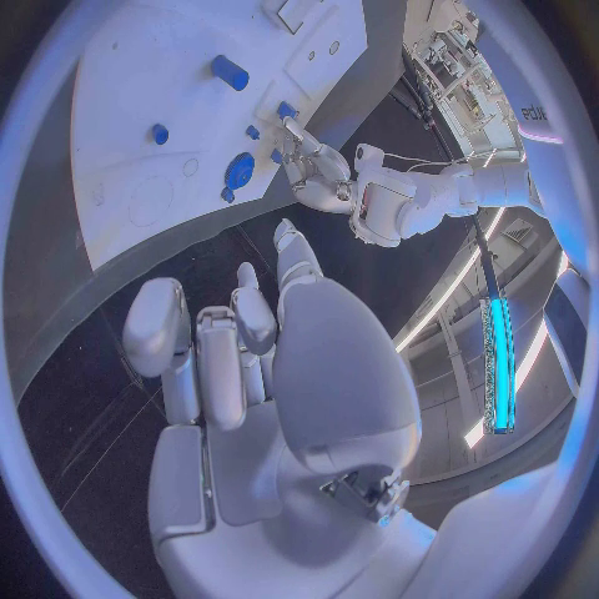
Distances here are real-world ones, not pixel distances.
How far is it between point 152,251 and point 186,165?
126mm

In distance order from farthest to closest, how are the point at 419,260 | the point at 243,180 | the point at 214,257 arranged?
1. the point at 419,260
2. the point at 214,257
3. the point at 243,180

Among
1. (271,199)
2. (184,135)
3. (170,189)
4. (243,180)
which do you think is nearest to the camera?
(184,135)

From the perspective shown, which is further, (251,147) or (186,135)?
(251,147)

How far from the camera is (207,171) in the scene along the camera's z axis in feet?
0.655

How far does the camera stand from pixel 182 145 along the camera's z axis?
0.415ft

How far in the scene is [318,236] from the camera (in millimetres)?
978

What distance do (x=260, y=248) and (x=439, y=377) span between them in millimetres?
2937

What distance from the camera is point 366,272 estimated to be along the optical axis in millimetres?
1014

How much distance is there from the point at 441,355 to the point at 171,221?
318.3cm

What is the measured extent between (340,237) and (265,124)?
82.4 centimetres

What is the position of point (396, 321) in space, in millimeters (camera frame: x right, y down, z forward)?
(743, 131, 1083)

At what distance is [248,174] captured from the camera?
259mm

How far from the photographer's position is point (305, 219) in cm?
94.6

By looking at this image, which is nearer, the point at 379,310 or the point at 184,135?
the point at 184,135

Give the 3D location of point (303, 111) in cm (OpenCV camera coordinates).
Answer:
(1.9, -28.5, 24.3)

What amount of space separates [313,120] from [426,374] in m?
3.000

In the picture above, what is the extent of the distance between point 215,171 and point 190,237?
0.398ft

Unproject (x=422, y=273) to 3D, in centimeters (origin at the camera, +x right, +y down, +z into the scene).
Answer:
(89.7, -13.9, 96.5)

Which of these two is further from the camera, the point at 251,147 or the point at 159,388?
the point at 159,388

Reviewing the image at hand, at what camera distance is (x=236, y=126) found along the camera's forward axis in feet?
0.578

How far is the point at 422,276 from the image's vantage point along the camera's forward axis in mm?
969

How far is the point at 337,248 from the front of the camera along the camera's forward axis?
0.996m
